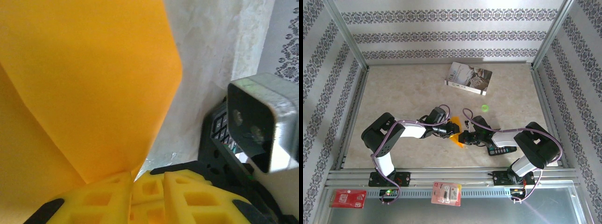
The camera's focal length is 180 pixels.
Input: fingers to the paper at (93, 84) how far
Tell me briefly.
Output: Straight-line range from the fingertips to the paper at (93, 84): 5.5cm.
